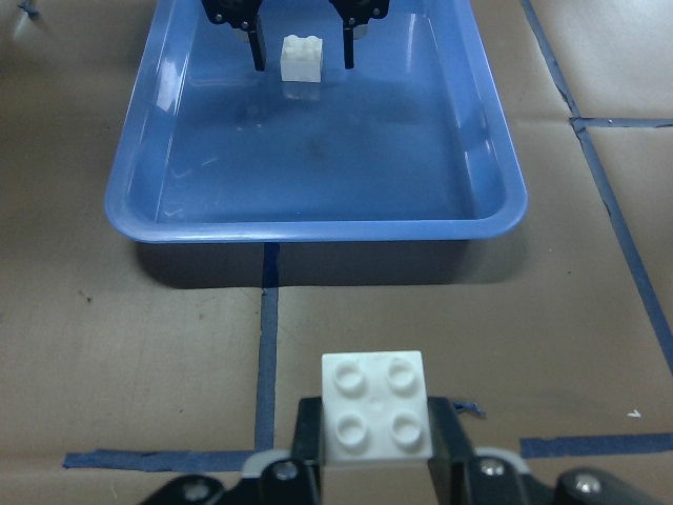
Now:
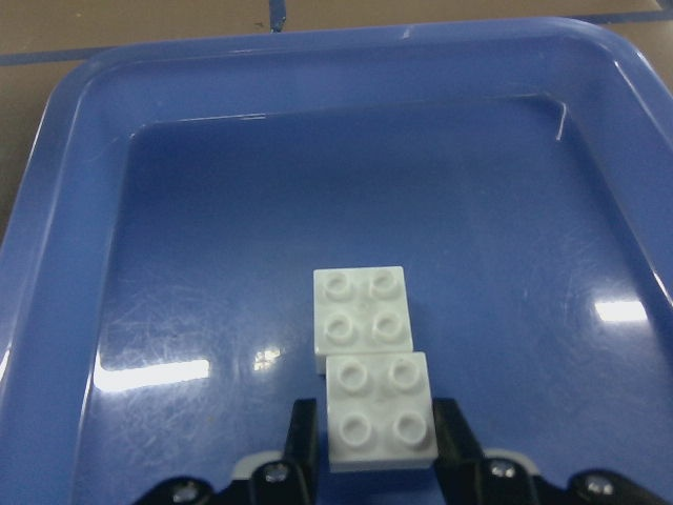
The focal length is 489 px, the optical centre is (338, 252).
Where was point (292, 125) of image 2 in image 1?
out of view
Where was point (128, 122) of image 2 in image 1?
out of view
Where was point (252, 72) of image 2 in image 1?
out of view
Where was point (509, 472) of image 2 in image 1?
on the gripper
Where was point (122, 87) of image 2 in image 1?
out of view
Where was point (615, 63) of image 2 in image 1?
out of view
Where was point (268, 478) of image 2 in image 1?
on the gripper
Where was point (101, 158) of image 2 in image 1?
out of view
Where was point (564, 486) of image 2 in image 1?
on the gripper
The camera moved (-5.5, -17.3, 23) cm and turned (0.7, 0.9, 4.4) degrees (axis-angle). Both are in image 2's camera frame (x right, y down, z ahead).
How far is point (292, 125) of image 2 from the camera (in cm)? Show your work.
In image 1: out of view, so can't triangulate
Estimated depth ≈ 24.0 cm
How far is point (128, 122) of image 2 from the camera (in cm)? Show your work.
In image 1: out of view, so can't triangulate
Estimated depth ≈ 23.4 cm
